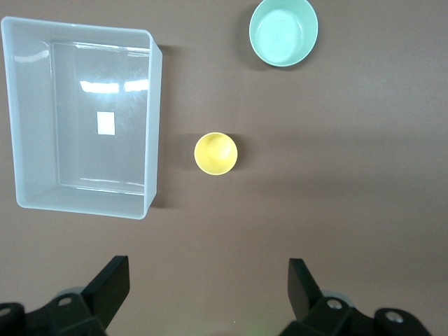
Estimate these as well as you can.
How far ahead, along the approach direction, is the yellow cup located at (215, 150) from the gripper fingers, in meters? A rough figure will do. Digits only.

0.40

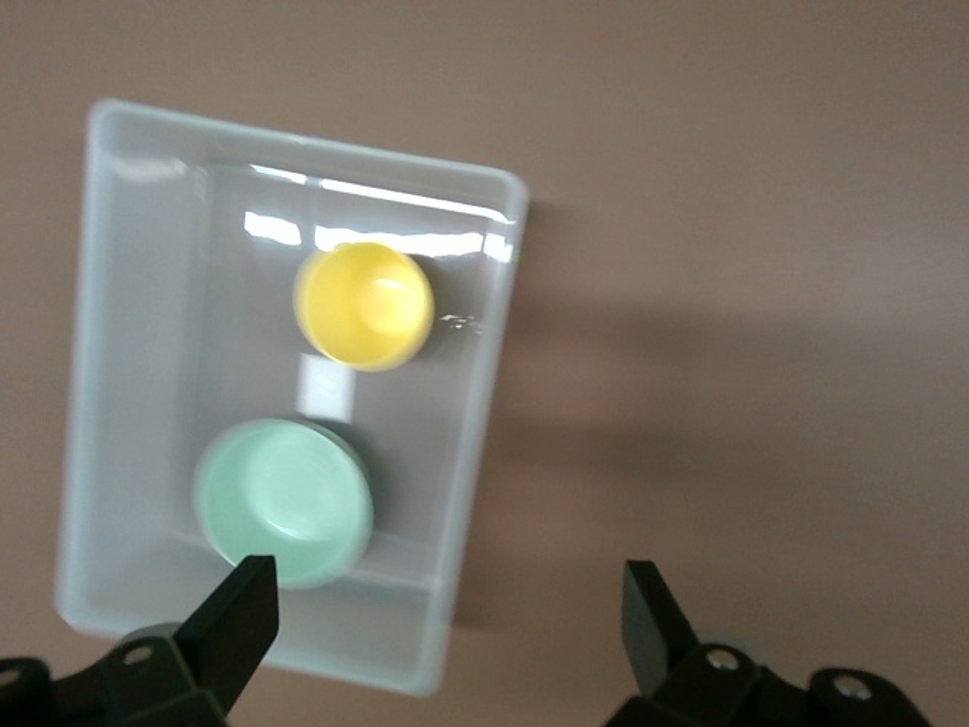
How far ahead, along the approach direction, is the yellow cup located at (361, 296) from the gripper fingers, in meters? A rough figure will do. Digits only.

0.26

